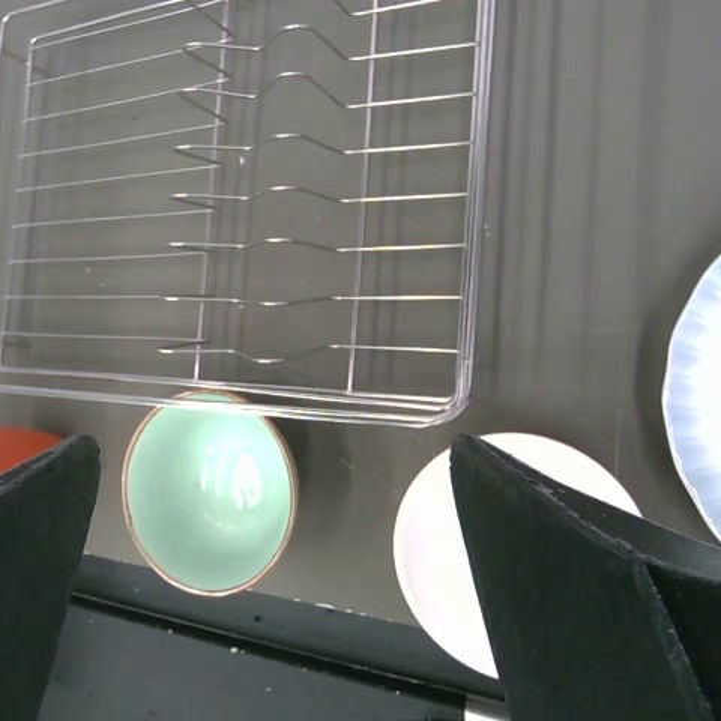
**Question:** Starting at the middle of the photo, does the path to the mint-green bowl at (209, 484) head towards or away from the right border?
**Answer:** away from

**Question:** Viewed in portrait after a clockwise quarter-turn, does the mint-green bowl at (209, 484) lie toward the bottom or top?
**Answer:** top

